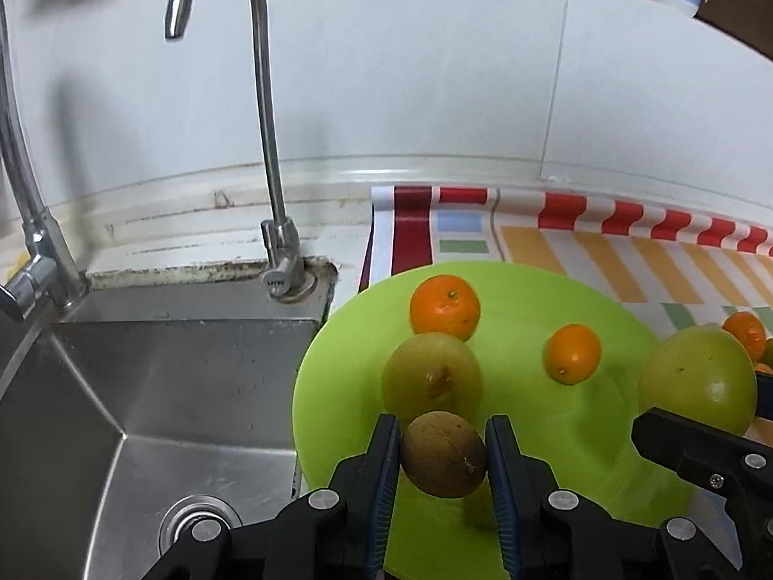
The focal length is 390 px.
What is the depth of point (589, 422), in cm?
20.2
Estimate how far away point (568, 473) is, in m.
0.180
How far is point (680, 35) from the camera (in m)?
0.244
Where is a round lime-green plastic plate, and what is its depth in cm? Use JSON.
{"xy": [577, 469], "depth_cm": 18.1}
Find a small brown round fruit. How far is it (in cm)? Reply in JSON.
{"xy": [444, 463], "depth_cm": 10.5}
